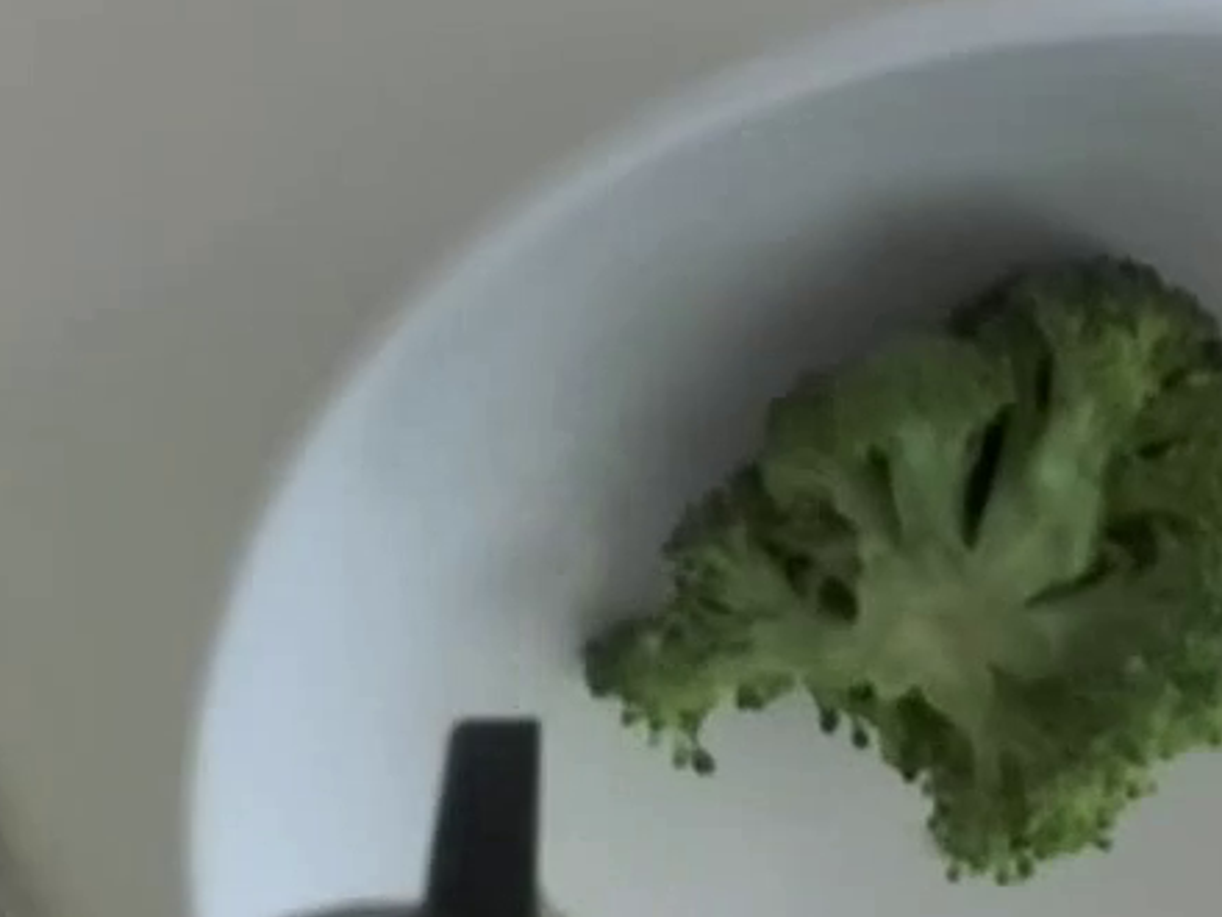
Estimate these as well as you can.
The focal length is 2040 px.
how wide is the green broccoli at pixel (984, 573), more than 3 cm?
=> yes
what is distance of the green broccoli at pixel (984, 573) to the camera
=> about 19.2 cm
